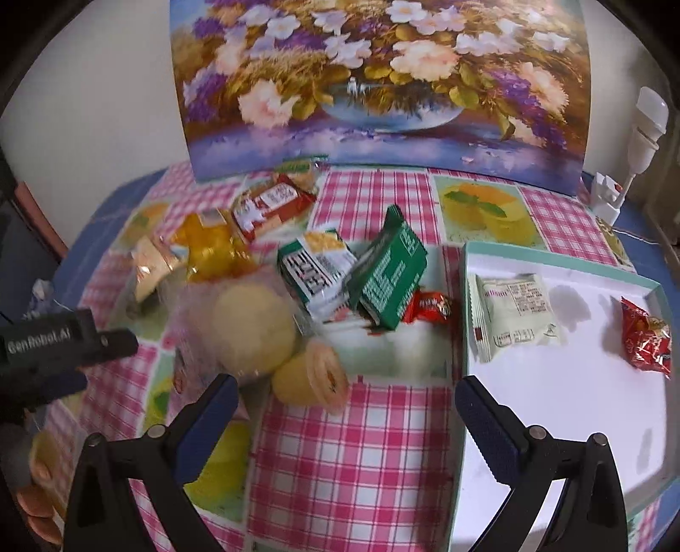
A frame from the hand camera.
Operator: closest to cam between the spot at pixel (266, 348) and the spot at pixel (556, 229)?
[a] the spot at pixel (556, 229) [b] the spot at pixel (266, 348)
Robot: b
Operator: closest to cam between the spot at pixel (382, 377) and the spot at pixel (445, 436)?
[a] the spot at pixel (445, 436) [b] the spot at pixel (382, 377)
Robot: a
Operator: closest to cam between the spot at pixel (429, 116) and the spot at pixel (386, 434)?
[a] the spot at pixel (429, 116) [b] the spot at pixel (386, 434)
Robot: b
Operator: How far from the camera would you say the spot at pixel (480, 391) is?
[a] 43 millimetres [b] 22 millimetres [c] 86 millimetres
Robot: c
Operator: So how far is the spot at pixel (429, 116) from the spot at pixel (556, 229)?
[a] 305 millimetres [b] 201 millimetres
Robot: b
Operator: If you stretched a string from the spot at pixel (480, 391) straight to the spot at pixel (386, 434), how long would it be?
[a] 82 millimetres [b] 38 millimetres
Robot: a
